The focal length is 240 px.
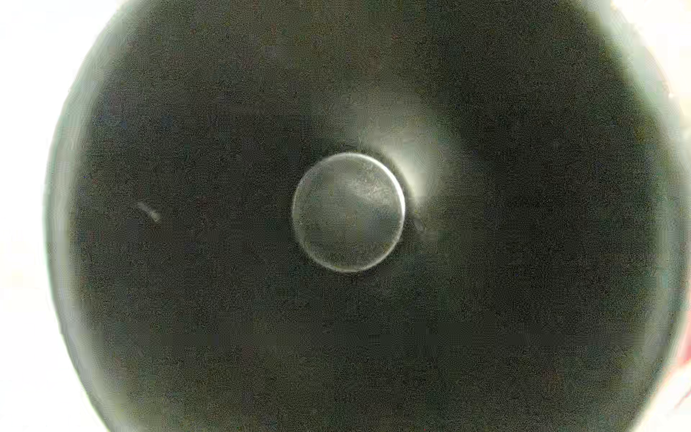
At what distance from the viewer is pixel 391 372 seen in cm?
8.2

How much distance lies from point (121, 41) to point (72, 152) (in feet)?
0.07

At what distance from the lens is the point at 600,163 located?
0.05 meters

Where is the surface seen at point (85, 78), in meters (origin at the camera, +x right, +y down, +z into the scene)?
(-0.049, -0.025, 0.048)

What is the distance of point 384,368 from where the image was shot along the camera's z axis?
0.08 metres

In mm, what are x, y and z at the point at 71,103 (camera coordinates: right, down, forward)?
(-51, -21, 47)

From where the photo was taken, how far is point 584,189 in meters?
0.05

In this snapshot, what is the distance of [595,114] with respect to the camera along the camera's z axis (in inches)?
1.85

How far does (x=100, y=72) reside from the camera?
48mm

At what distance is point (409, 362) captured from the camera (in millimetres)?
82

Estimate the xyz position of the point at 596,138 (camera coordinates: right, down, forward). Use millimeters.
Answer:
(51, -14, 48)

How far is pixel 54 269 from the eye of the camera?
0.138 ft

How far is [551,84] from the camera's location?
0.05 meters
